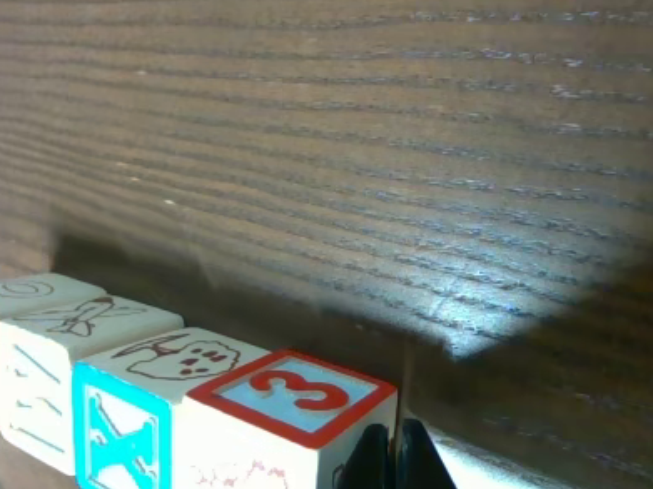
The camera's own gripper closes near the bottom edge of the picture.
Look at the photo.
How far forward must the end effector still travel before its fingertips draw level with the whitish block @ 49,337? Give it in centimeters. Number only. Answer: 2.4
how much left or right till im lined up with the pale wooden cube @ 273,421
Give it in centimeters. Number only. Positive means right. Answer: -1.8
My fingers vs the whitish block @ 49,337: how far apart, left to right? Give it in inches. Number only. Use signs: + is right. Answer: -2.7
